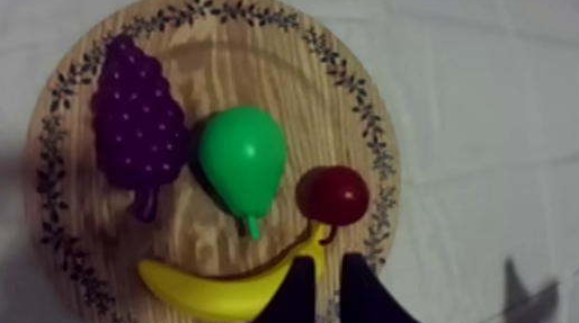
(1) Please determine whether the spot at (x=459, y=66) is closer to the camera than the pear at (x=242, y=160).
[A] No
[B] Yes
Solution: A
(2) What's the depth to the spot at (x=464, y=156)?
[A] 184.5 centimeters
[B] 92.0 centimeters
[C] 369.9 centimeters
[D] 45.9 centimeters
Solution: D
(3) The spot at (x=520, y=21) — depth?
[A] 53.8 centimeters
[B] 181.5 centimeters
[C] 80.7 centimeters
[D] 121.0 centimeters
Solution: A
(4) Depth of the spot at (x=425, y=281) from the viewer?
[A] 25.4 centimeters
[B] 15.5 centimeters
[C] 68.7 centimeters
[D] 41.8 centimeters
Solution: D
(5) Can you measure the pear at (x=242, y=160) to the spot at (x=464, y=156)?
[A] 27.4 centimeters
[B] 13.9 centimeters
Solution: A
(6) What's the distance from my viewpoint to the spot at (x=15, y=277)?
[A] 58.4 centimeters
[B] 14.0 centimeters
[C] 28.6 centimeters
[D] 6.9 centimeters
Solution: C
